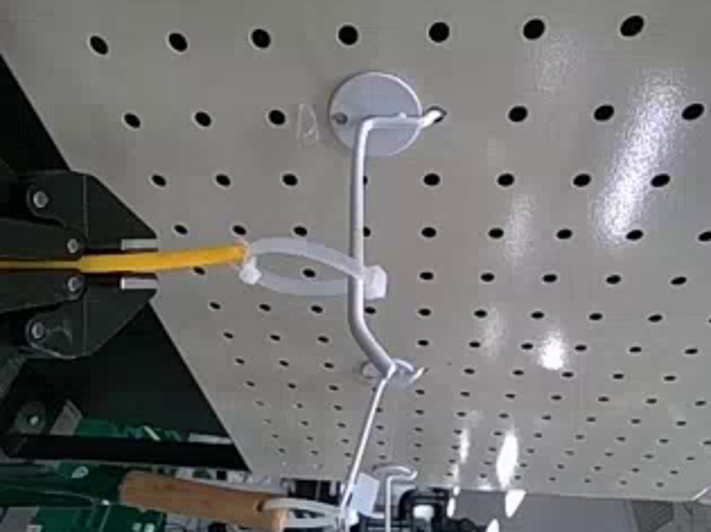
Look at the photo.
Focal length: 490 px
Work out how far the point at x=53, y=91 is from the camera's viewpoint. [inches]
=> I'd estimate 7.2 in.
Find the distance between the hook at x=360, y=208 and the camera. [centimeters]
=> The depth is 14.7 cm.
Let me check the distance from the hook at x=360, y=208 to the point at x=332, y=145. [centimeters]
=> 5.2 cm or so.
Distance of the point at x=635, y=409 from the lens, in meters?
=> Maybe 0.317 m.
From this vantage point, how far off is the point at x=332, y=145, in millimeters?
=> Its depth is about 188 mm.
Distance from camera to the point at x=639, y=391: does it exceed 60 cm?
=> no
